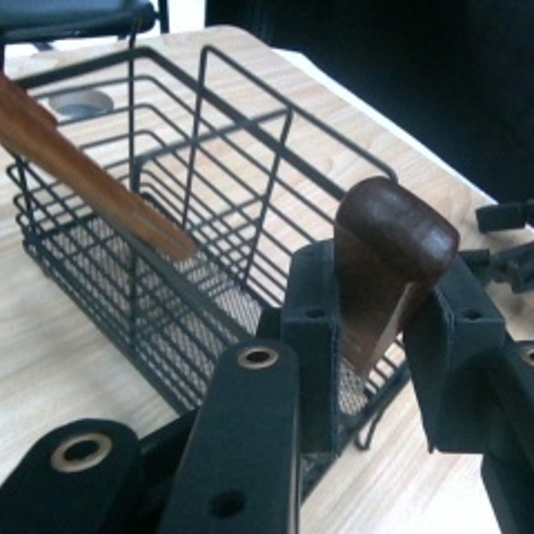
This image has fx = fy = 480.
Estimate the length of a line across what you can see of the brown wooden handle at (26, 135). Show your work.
Real size ~ 1.1 cm
Edge pixels: (15, 149), (46, 112)
Size in the image = sqrt((46 - 15)**2 + (149 - 112)**2) = 48 px
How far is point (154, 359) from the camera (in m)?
0.259
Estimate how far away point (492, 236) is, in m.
0.446
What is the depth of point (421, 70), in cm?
129.2
